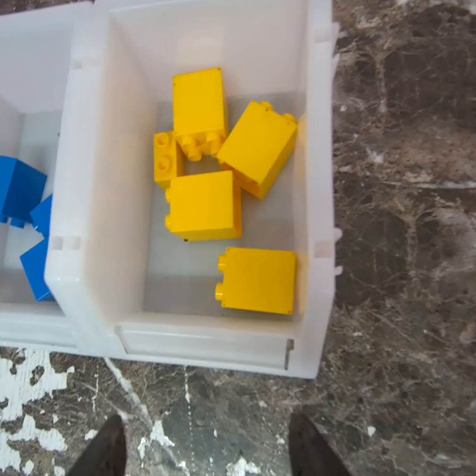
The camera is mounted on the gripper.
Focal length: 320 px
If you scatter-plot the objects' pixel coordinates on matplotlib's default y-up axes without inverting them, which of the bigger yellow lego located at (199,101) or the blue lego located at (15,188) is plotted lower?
The bigger yellow lego
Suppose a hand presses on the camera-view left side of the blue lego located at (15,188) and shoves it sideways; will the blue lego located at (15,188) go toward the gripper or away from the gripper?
Toward the gripper
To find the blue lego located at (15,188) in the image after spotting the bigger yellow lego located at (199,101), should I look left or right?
Left
